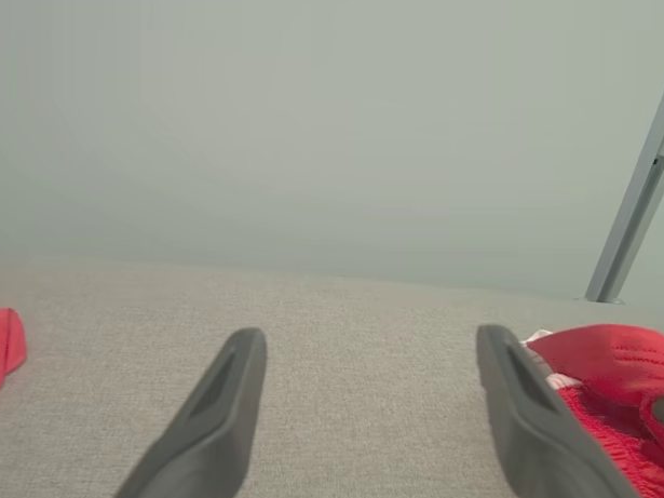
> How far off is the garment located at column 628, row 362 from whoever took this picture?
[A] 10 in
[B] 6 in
A
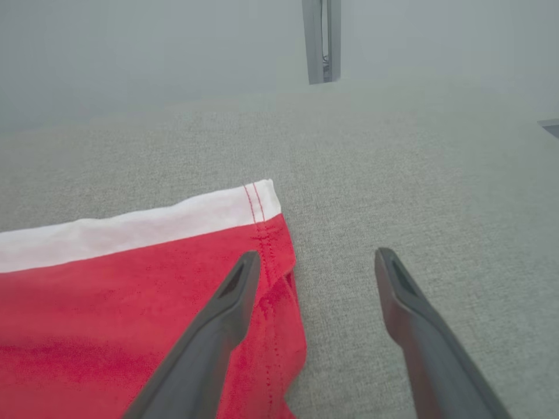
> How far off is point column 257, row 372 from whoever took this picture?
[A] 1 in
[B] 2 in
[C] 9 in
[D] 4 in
D
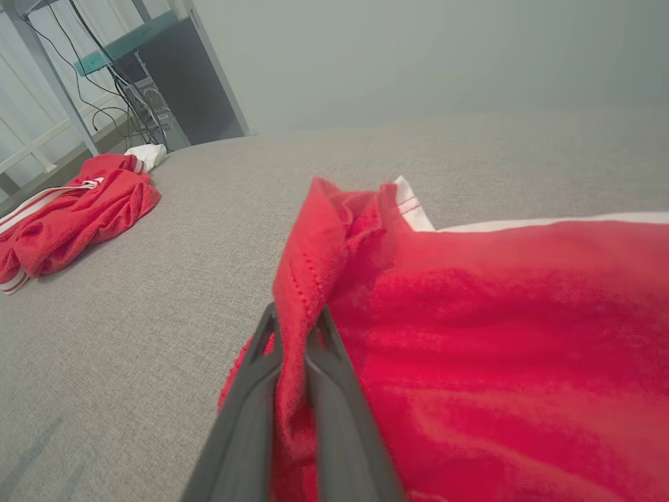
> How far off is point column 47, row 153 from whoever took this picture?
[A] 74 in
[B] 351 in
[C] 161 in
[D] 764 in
A
